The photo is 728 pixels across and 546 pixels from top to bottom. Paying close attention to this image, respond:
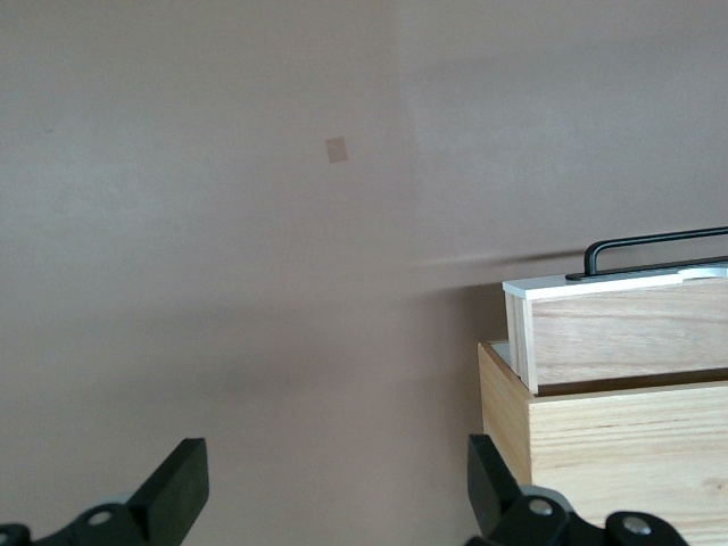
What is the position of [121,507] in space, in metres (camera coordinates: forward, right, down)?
(0.109, -0.061, 0.057)

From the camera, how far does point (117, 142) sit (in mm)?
561

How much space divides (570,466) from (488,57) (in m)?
0.468

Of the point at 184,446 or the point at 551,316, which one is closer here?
the point at 184,446

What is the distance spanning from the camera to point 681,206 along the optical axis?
564mm

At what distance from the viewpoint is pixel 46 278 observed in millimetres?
588

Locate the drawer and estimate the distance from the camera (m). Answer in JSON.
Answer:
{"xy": [626, 331], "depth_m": 0.404}

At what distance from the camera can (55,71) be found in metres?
0.549

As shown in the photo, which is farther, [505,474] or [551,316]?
[551,316]

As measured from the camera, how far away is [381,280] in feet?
1.909

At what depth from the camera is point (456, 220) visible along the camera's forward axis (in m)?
0.570

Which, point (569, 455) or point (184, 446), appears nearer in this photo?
point (184, 446)

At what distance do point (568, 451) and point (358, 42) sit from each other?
0.507 meters

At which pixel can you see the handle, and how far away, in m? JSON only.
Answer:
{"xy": [653, 239], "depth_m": 0.541}

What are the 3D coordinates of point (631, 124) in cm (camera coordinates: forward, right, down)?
(54.9, 33.2, -19.3)

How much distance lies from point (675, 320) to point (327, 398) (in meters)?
0.415

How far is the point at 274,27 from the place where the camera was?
538 mm

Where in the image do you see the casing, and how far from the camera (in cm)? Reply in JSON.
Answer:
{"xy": [614, 444], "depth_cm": 39.5}

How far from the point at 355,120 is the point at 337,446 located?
1.442ft

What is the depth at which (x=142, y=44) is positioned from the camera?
1.783 ft
